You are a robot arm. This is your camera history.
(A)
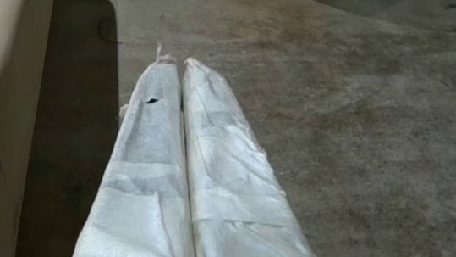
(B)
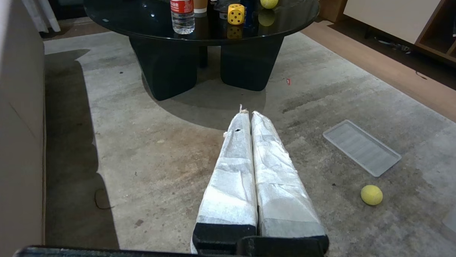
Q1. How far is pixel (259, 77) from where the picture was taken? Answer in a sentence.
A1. The distance from the camera to pixel (259, 77) is 121.3 centimeters.

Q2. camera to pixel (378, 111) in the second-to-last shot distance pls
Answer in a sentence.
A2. The distance from the camera to pixel (378, 111) in the second-to-last shot is 113.5 centimeters.

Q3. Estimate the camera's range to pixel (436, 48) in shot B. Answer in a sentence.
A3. The range from the camera to pixel (436, 48) in shot B is 144.8 centimeters.

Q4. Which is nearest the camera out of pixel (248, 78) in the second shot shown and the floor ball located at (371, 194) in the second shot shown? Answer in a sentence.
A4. The nearer to the camera, of pixel (248, 78) in the second shot shown and the floor ball located at (371, 194) in the second shot shown, is the floor ball located at (371, 194) in the second shot shown.

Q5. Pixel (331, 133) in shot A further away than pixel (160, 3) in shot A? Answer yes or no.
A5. no

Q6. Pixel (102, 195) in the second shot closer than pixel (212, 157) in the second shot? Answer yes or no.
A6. yes

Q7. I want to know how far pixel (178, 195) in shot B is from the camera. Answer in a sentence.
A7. The distance from the camera to pixel (178, 195) in shot B is 82.4 centimeters.

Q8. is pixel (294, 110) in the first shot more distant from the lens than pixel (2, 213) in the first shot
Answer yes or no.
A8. yes

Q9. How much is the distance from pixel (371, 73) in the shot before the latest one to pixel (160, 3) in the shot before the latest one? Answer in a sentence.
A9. The segment joining pixel (371, 73) in the shot before the latest one and pixel (160, 3) in the shot before the latest one has a length of 49.2 centimeters.

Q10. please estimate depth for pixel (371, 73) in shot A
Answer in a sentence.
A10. Along the camera's viewing axis, pixel (371, 73) in shot A is 121.0 centimeters out.

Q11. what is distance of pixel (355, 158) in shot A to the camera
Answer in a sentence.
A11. The camera is separated from pixel (355, 158) in shot A by 103.8 centimeters.

